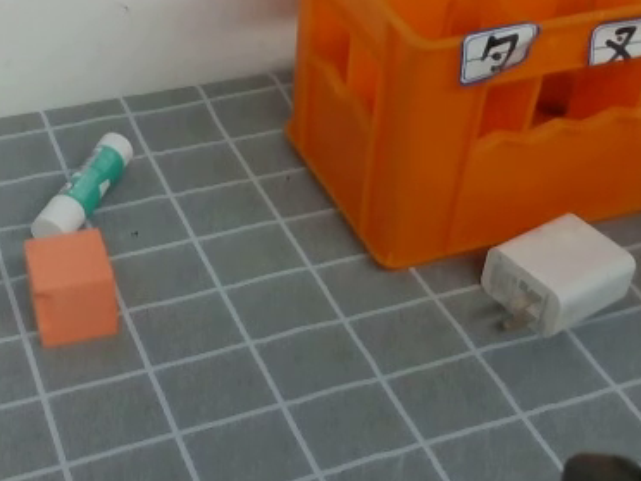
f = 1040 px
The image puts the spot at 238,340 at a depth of 0.492 meters.
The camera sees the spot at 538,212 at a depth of 0.569 meters.
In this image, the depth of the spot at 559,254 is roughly 0.533 meters.
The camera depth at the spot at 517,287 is 0.526 meters.
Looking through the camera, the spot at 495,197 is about 0.544 meters away.
